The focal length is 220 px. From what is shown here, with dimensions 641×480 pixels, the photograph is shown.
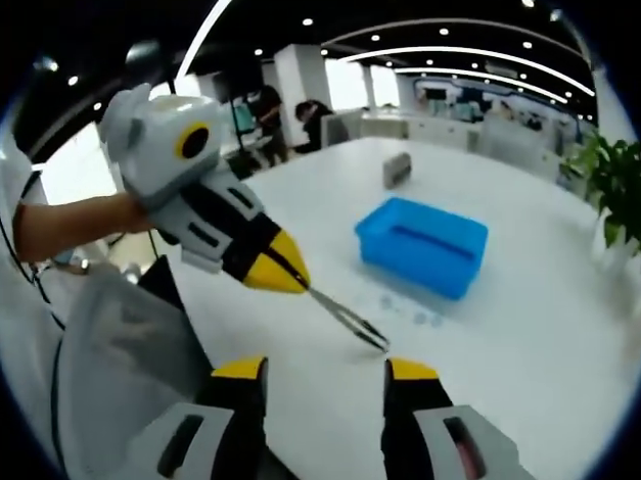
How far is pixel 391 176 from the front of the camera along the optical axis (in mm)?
482

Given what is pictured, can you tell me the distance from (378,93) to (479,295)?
6167mm

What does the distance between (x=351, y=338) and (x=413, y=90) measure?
6.122 metres

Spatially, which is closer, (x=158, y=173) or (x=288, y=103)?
(x=158, y=173)

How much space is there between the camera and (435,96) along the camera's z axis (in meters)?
3.742

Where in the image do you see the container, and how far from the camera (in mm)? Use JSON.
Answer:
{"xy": [423, 243], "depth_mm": 317}

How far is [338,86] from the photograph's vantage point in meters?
4.247

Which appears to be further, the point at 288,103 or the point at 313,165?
the point at 288,103

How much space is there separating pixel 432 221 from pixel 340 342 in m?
0.232

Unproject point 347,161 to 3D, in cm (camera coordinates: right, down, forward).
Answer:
(9.5, -28.5, 74.9)

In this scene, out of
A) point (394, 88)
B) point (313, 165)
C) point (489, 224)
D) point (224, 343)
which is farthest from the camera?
point (394, 88)

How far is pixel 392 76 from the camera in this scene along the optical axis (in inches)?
168.72

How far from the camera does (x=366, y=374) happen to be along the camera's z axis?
0.177 meters

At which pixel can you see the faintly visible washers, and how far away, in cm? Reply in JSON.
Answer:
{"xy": [417, 316], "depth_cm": 22.0}

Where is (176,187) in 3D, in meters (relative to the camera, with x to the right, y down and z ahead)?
(-0.098, -0.037, 0.121)

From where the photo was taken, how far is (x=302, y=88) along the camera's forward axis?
3181mm

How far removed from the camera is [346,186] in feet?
1.811

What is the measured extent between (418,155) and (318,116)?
4.041 feet

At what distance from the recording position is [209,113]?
0.105 meters
